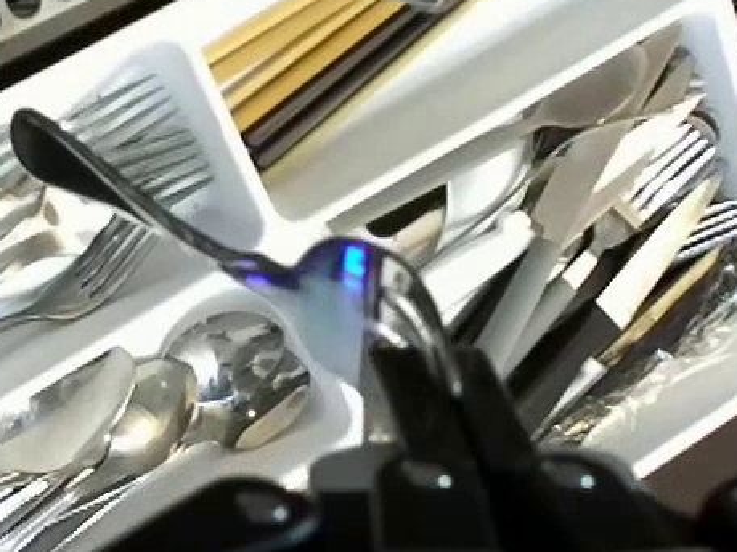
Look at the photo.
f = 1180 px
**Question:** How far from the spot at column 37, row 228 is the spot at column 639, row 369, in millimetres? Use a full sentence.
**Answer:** Measured in 3D, the distance from the spot at column 639, row 369 to the spot at column 37, row 228 is 288 millimetres.

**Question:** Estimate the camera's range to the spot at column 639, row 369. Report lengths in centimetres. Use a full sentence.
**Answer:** Measured from the camera, the spot at column 639, row 369 is 56.7 centimetres away.

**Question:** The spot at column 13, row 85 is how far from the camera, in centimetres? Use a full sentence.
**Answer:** The spot at column 13, row 85 lies at roughly 42.8 centimetres from the camera.

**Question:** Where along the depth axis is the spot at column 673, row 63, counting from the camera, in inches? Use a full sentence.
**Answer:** The spot at column 673, row 63 sits 21.1 inches from the camera.

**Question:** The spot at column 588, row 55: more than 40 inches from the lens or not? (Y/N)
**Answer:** N

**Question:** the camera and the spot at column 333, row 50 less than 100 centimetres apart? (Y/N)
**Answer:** Y

